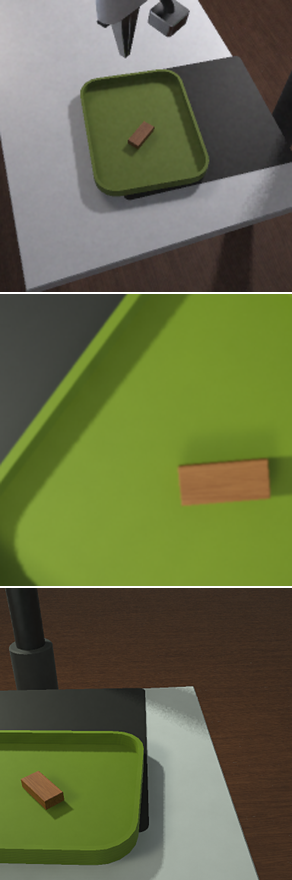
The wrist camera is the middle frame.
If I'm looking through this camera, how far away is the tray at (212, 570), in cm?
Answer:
32.3 centimeters
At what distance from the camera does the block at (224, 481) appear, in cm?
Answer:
30.4 centimeters
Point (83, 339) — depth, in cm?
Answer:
33.3 centimeters
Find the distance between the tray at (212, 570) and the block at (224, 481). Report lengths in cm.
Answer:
6.7 centimeters
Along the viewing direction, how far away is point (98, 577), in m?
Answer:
0.337 meters
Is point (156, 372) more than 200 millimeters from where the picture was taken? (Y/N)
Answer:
Y
